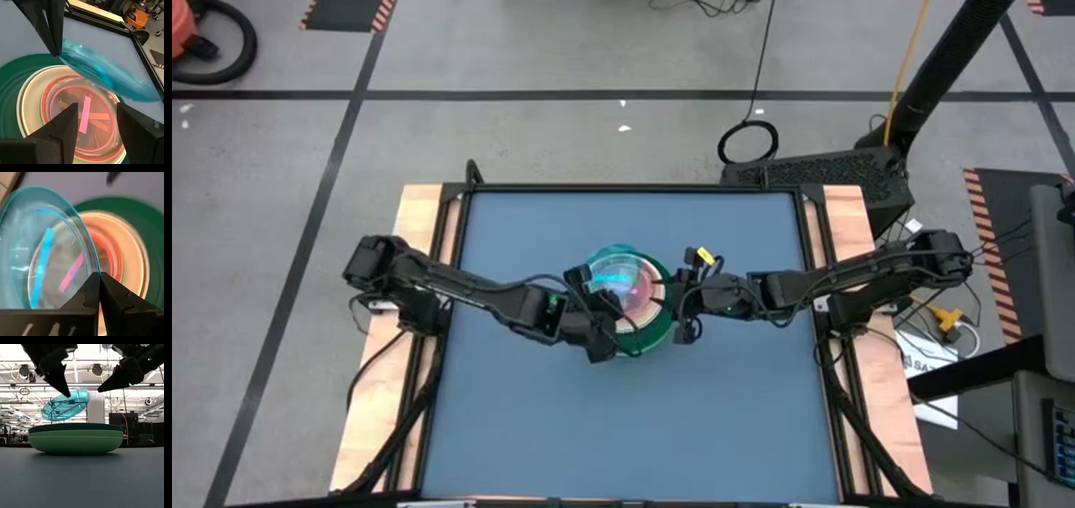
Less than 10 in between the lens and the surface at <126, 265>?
Yes
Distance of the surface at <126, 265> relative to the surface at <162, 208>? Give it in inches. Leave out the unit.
5.5
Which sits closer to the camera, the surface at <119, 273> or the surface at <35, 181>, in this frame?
surface at <119, 273>
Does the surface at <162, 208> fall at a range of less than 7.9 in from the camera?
No
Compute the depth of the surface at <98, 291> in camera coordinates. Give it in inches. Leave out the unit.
2.9
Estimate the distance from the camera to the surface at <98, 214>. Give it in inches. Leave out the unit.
9.1
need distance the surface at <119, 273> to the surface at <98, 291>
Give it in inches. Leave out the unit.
5.1
